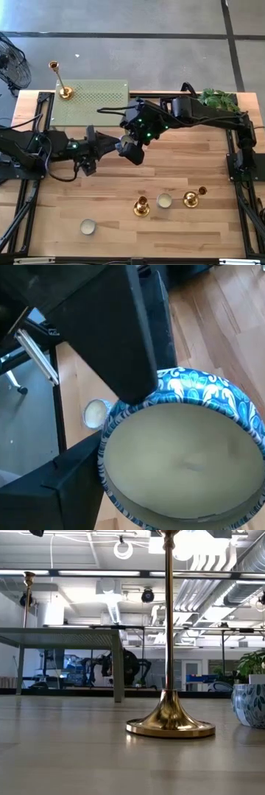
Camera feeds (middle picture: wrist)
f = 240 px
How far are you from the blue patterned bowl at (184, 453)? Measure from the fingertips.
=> The fingertips are 1.6 centimetres from the blue patterned bowl at (184, 453).
